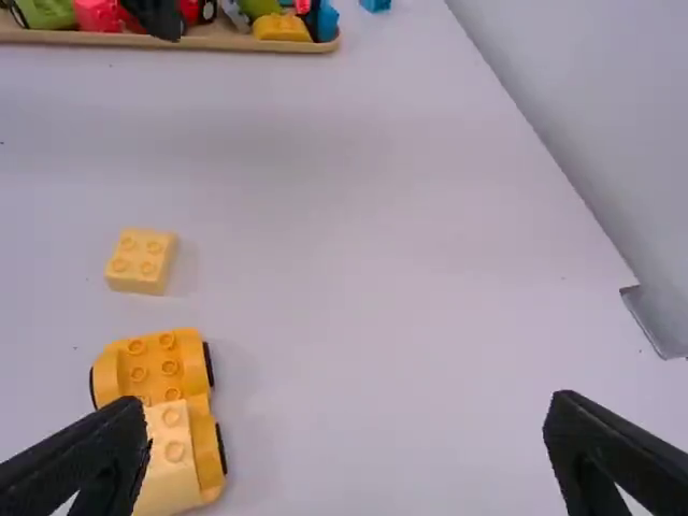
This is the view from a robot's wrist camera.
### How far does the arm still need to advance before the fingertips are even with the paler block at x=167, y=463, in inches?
Around 2.5 inches to go.

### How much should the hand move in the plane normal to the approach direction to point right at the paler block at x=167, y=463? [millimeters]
The gripper should go 83 millimeters to the left and 95 millimeters down.

